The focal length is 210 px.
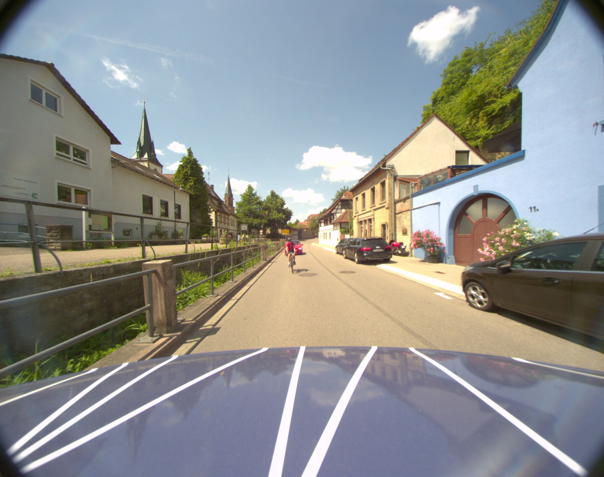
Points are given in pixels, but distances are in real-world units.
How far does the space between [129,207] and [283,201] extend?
4369cm

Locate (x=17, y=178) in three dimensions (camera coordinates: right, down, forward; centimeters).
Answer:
(-1440, -315, 1068)

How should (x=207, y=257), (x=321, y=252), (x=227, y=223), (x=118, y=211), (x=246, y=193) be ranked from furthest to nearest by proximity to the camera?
(x=246, y=193) → (x=227, y=223) → (x=321, y=252) → (x=118, y=211) → (x=207, y=257)

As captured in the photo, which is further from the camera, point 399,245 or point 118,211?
point 118,211

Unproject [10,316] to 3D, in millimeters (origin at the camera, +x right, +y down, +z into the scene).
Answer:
(-3432, 889, 2487)

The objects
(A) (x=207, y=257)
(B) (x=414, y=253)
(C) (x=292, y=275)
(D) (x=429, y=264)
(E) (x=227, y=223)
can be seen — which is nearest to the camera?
(A) (x=207, y=257)

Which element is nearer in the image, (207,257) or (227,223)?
(207,257)

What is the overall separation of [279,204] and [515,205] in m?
55.6

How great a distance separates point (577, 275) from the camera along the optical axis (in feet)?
8.65

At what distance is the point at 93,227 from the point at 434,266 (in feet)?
51.9

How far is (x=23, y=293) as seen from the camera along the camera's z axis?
8.58 feet

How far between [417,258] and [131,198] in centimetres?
2305

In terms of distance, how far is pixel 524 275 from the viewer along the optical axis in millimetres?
3438

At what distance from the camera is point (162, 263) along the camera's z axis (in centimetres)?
535

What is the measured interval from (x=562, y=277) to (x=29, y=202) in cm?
2007

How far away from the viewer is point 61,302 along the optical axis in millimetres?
3010

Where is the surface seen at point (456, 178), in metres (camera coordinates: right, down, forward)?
(6.90, -2.78, 9.55)

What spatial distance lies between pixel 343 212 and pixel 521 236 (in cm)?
2926

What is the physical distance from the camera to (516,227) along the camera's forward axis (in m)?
6.63

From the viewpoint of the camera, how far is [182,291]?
17.1ft

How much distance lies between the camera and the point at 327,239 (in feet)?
128

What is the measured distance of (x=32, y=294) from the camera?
2.69 metres

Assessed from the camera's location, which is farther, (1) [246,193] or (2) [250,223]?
(1) [246,193]
